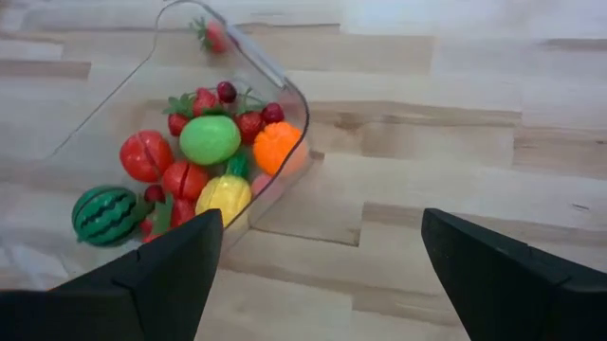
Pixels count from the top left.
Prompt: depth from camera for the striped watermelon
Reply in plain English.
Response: That's 0.291 m.

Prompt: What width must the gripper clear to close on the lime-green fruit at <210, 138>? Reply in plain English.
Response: Something like 0.057 m.

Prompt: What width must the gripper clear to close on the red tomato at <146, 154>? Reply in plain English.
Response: Around 0.048 m, I'd say.

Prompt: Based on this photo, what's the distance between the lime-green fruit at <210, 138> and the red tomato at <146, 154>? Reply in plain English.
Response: Somewhere around 0.073 m.

